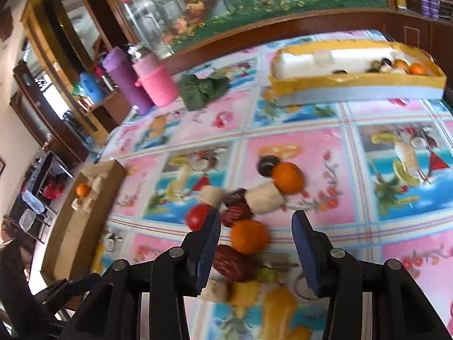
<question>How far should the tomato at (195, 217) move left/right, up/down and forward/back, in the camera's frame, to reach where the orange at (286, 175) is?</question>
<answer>8.9 cm to the right, 4.3 cm up, 0.3 cm back</answer>
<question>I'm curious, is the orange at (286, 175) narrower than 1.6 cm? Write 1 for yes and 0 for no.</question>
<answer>0</answer>
